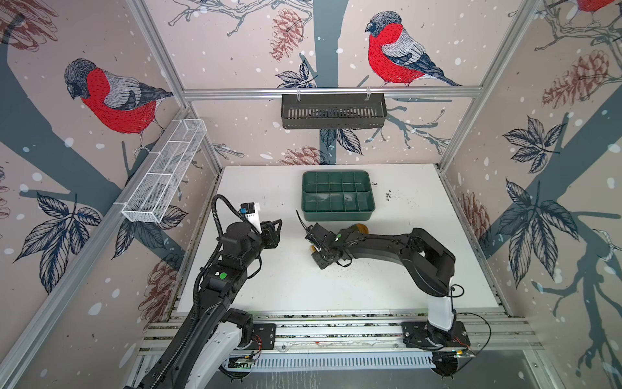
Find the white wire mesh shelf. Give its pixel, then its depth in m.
(161, 170), 0.787 m
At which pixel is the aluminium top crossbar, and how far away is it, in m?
(189, 93), 0.938 m
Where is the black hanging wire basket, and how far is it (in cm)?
(299, 111), 95.2 cm
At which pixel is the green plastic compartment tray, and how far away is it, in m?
(328, 195), 1.088 m
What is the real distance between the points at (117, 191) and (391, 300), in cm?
93.7
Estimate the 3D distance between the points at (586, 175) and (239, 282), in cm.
88.4
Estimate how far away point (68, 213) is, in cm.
53.8
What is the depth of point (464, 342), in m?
0.726
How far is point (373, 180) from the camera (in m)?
1.170
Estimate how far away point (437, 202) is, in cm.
108.3
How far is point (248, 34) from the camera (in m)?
0.816
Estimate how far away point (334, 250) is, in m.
0.659
